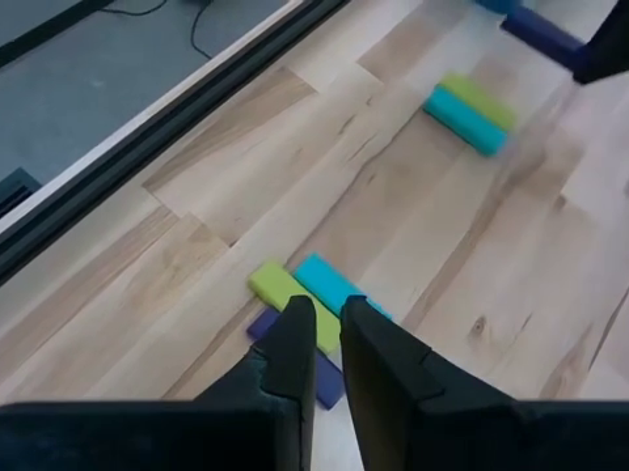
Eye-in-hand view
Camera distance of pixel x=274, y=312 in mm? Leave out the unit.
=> 294
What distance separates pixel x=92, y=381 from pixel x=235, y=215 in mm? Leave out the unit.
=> 152
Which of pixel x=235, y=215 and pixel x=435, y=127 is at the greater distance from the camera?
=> pixel x=435, y=127
